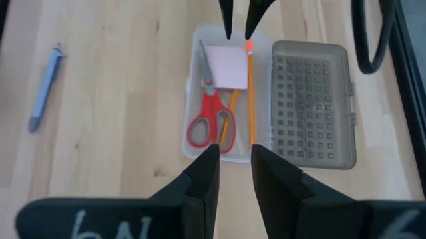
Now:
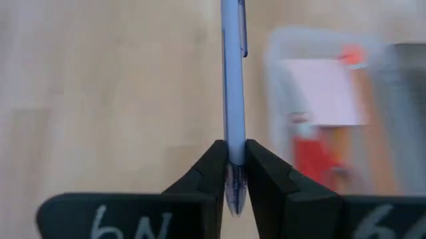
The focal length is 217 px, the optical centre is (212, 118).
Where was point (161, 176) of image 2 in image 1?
[124, 108]
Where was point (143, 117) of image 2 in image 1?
[116, 75]
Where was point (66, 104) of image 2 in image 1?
[71, 64]
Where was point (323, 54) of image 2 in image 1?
[238, 43]
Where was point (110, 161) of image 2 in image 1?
[96, 98]
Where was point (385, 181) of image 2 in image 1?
[257, 123]
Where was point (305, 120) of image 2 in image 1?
[212, 83]
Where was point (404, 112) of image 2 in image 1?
[282, 84]
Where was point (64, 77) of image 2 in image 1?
[69, 48]
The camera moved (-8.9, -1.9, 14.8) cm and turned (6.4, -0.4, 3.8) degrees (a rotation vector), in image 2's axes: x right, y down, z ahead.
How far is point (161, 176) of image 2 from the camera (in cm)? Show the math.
Same point in image 1: (124, 108)
Lens distortion: small
With the camera's turn undone = (124, 108) rotated by (-6.4, 0.4, -3.8) degrees = (126, 138)
Parallax in y = 138 - 176 = -38 px
Pixels from centre = 138 - 118 = 20 px
Depth = (focal length × move down - pixels from centre × move ahead) / parallax = (217 × (-1.9) - 20 × 14.8) / (-38) = (-412.3 - 296) / (-38) = -708.3 / (-38) = 18.6 cm
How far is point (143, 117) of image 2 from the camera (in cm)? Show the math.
Same point in image 1: (116, 75)
Lens distortion: small
With the camera's turn undone = (116, 75) rotated by (-6.4, 0.4, -3.8) degrees = (117, 106)
Parallax in x = 117 - 143 = -26 px
Pixels from centre = 117 - 212 = -95 px
Depth = (focal length × move right - pixels from centre × move ahead) / parallax = (217 × (-8.9) - (-95) × 14.8) / (-26) = (-1931.3 - (-1406)) / (-26) = -525.3 / (-26) = 20.2 cm
